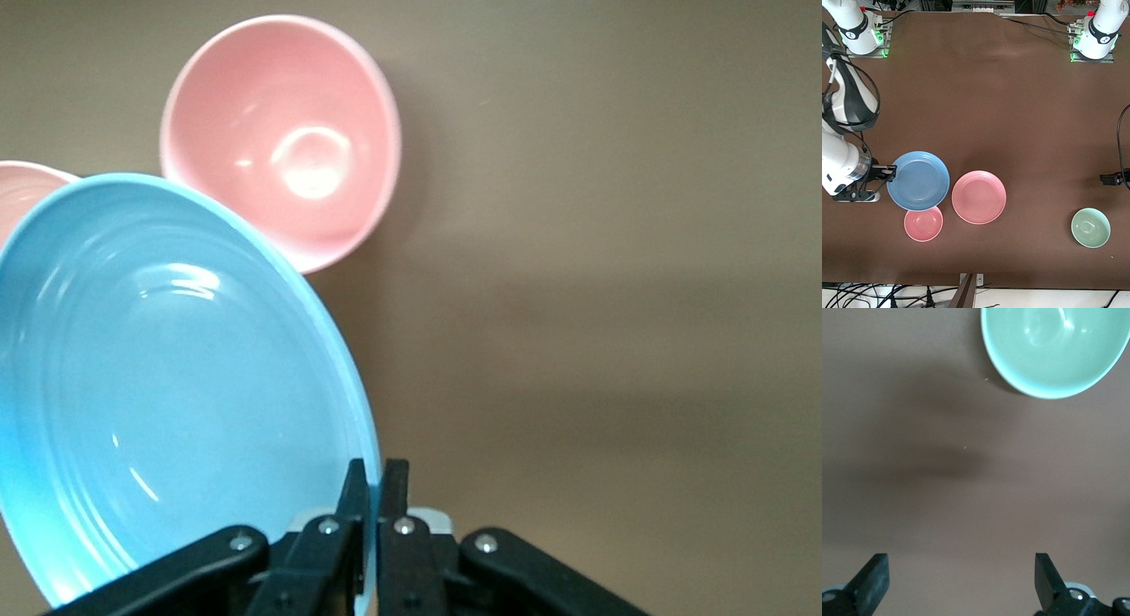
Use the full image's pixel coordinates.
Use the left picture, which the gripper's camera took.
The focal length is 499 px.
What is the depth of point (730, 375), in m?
0.291
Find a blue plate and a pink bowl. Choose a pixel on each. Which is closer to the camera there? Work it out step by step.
Blue plate: at (167, 400), depth ≈ 18.6 cm
Pink bowl: at (282, 135), depth ≈ 30.8 cm
Depths: 18.6 < 30.8
Closer: blue plate
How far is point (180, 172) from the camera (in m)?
0.281
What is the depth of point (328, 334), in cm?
14.8
